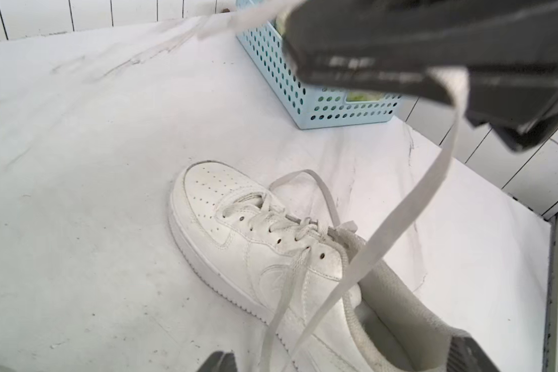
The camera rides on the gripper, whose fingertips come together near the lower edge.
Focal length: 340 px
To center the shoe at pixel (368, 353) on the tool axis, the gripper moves 1.1 inches to the right and 3.7 inches down.
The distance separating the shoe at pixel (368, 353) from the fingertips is 4.8 inches.
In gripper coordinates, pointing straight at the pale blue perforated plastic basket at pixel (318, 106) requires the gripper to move down.
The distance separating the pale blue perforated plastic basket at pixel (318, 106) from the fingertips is 15.3 inches.
